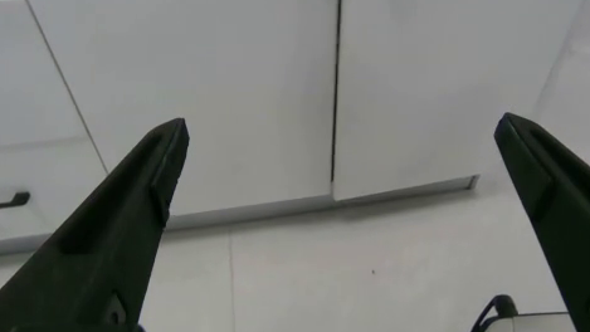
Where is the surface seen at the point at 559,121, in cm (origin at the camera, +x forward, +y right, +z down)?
(112.7, 75.0, -12.6)

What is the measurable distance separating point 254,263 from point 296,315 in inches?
5.12

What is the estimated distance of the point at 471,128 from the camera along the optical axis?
2.305ft

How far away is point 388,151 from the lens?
28.56 inches

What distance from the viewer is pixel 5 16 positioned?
0.508 m

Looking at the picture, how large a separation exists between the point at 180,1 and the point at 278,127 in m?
0.238

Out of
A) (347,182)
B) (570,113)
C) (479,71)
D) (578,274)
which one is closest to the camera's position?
(578,274)

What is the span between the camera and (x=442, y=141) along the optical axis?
0.718 metres

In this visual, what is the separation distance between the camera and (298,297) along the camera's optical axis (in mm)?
756

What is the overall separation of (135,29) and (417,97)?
0.415 meters

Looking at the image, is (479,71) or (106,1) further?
(479,71)

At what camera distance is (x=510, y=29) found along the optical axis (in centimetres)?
58.8

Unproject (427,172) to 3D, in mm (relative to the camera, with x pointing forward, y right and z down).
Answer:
(782, 255, 14)

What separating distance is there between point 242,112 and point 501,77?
413 millimetres

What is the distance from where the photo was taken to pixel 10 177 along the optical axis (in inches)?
26.14

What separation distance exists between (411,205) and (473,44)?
39.1 cm

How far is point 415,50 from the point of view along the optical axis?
1.926ft

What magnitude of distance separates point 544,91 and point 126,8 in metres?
0.670

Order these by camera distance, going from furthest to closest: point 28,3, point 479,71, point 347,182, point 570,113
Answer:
point 570,113
point 347,182
point 479,71
point 28,3

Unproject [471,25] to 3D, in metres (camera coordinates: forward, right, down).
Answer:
(0.574, 0.253, -0.201)

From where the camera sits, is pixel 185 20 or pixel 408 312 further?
pixel 408 312

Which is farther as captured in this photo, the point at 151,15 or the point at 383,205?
the point at 383,205

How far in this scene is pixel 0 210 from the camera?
70.5 centimetres
